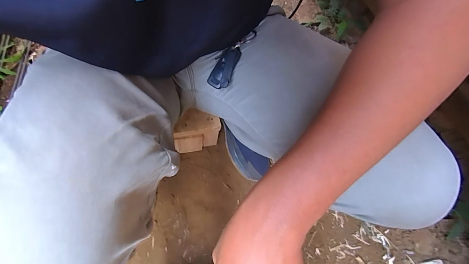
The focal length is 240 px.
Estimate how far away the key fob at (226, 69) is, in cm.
39.5
